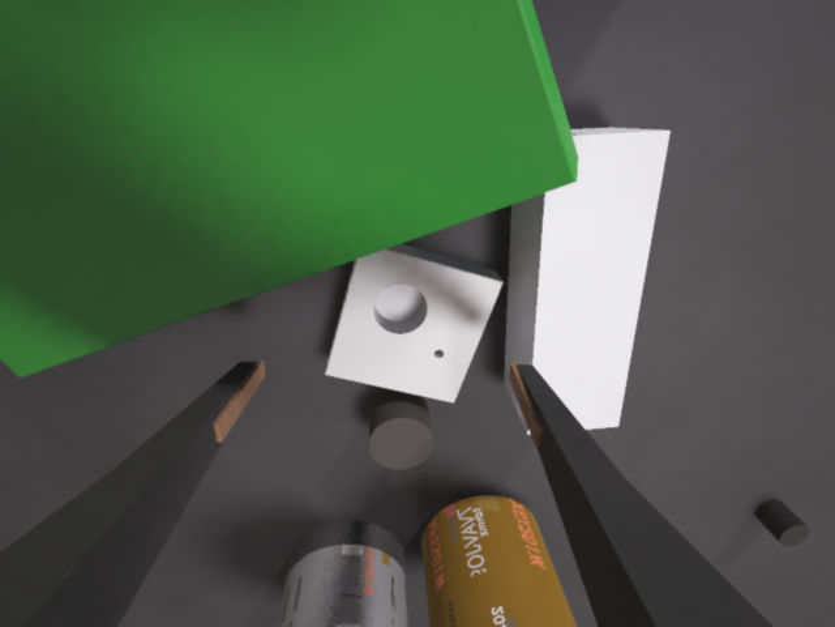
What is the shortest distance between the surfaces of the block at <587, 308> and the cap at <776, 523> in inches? 6.2 inches.
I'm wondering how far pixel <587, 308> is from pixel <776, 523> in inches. 8.3 inches.
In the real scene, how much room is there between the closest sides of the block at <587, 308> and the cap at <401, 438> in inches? 1.5 inches.
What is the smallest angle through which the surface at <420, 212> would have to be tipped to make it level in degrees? 24°.
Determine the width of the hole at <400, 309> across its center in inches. 0.9 inches.
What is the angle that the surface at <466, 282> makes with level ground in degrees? 0°.
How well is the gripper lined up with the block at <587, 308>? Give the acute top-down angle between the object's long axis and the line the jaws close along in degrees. 87°.
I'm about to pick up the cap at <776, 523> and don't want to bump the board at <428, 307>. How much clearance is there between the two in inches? 8.3 inches.
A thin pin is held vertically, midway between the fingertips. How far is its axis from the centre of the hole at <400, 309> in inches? 0.5 inches.
